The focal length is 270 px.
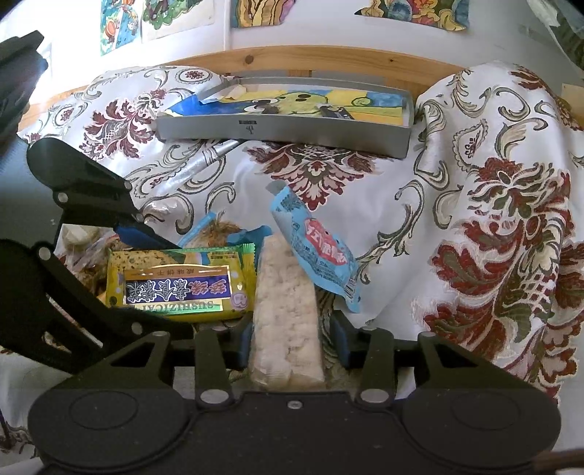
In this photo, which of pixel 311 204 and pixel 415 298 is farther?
pixel 311 204

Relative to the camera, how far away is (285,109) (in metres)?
0.403

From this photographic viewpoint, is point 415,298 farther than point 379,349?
Yes

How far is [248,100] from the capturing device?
1.502ft

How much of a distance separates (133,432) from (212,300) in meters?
0.131

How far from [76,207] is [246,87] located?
1.629ft

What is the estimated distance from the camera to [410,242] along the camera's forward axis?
20.6 cm

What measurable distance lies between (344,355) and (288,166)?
0.210m

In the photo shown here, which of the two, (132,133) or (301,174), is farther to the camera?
(132,133)

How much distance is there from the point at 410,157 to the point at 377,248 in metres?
0.126

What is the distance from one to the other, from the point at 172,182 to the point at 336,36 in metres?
0.474

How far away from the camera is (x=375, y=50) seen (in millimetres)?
389

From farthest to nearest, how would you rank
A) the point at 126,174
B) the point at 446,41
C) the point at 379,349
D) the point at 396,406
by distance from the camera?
1. the point at 446,41
2. the point at 126,174
3. the point at 379,349
4. the point at 396,406

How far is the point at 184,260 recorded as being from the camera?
0.174 meters

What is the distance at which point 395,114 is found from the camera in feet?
1.255

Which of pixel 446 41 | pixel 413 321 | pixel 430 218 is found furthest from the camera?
pixel 446 41

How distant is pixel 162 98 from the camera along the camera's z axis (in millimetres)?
380

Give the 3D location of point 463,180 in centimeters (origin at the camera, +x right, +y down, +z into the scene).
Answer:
(16.5, -7.0, 22.6)

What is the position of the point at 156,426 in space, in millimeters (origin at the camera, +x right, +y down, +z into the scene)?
(-28, 35, 41)

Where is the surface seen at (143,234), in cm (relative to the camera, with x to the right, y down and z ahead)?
(-10.2, -1.1, 16.2)

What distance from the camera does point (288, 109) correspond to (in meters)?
0.399

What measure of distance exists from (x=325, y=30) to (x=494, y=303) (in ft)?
1.957

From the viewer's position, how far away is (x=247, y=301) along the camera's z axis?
17.4 centimetres
